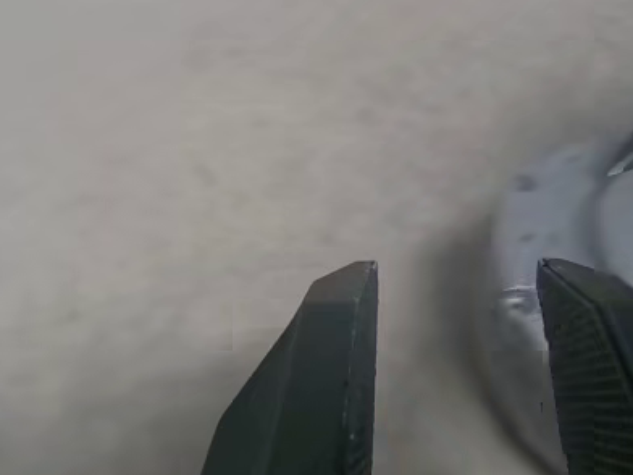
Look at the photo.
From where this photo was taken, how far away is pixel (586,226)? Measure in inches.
approximately 4.1 inches
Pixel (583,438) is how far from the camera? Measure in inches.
approximately 3.3 inches
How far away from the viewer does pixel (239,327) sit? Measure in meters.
approximately 0.126 meters
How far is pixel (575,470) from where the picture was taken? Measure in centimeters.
approximately 9.0 centimeters
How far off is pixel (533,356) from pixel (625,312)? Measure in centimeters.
approximately 1.6 centimeters
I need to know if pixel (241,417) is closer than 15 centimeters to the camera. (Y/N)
Y
